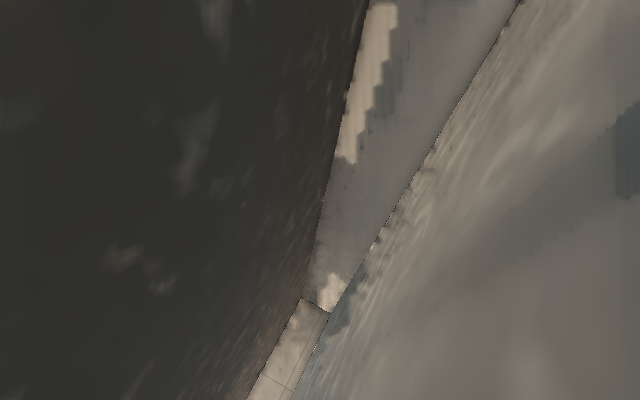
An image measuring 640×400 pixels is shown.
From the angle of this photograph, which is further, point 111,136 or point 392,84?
point 392,84

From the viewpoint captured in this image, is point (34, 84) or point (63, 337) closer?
point (34, 84)

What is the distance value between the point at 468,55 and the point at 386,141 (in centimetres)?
24.1

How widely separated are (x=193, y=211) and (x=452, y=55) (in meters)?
0.46

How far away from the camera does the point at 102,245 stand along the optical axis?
207 mm

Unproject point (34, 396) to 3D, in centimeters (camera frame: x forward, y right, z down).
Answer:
(21.2, -19.1, 13.2)

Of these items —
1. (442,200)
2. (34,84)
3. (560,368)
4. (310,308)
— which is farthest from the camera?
(310,308)

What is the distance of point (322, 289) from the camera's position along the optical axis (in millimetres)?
1625

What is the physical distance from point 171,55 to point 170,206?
0.12 metres

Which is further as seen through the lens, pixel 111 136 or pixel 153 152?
pixel 153 152

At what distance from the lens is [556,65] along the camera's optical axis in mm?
169

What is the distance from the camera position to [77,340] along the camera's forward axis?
22.6cm

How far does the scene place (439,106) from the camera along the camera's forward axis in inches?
22.69

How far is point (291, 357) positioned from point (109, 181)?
1770 millimetres

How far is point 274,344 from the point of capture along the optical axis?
1685 mm

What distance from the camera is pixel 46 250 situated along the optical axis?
0.17m

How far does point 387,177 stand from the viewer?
77.9 cm

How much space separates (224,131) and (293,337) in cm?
172.2

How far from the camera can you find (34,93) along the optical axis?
0.13m

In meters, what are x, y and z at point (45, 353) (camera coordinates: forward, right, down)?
(0.204, -0.177, 0.099)

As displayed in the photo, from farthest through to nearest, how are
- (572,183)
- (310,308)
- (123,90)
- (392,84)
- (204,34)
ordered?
(310,308), (392,84), (204,34), (123,90), (572,183)

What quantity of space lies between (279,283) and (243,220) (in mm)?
554

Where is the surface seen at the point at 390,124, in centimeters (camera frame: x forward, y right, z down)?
(65.6, 14.6, -15.6)
